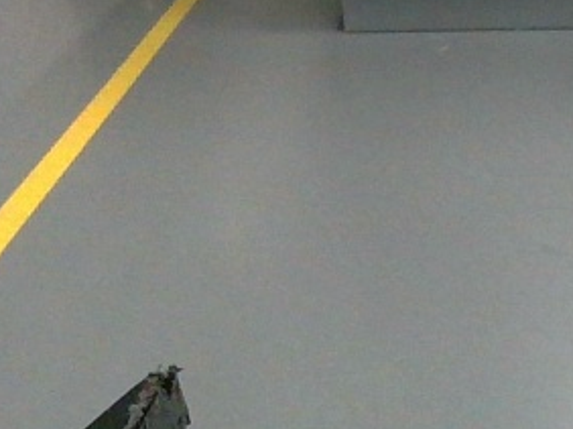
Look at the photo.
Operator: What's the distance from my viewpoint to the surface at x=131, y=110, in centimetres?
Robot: 161.5cm
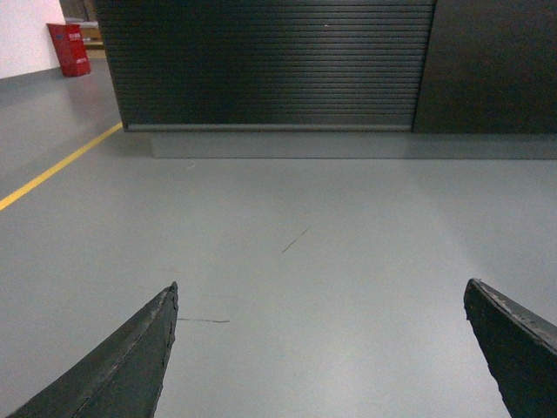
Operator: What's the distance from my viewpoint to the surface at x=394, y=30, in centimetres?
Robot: 142.5cm
